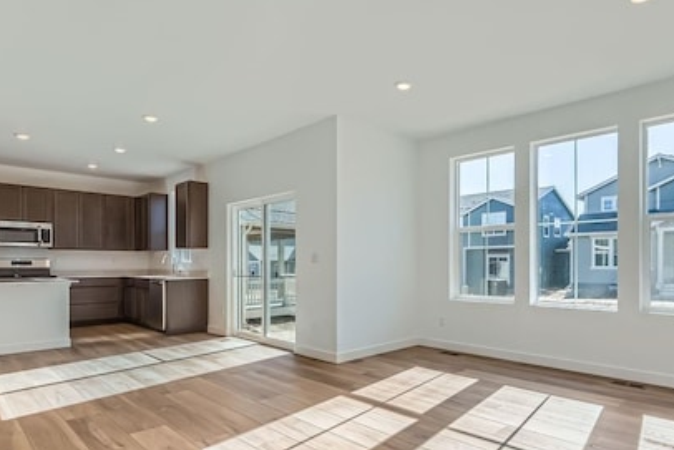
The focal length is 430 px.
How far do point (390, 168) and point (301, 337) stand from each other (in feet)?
7.96

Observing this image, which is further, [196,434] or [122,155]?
[122,155]

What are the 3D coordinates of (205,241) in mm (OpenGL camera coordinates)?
(-2091, -324, -7401)

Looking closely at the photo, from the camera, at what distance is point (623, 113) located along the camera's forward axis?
154 inches

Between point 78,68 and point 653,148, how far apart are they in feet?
16.9

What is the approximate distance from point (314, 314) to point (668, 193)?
12.8ft

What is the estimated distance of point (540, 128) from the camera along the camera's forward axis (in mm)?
4589

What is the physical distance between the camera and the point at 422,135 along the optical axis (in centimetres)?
568

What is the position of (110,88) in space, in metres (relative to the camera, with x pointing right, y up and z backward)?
(-2.07, 1.23, -4.51)

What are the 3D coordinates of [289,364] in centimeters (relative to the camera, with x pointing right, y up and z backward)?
(-50, -159, -480)

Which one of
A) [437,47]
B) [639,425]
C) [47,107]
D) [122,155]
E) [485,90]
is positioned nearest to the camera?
[639,425]

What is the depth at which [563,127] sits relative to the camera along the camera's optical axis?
14.4 feet

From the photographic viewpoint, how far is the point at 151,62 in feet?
12.7

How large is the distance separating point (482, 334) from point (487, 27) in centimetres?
337

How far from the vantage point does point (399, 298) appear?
554cm

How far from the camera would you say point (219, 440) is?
112 inches

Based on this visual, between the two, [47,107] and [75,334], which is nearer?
[47,107]

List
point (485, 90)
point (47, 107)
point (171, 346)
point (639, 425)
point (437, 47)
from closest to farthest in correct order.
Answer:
point (639, 425) < point (437, 47) < point (485, 90) < point (47, 107) < point (171, 346)

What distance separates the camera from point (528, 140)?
4684 millimetres

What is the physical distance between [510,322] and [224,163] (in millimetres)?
4886

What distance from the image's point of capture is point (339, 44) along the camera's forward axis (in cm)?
338

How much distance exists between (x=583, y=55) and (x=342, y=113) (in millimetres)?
2497
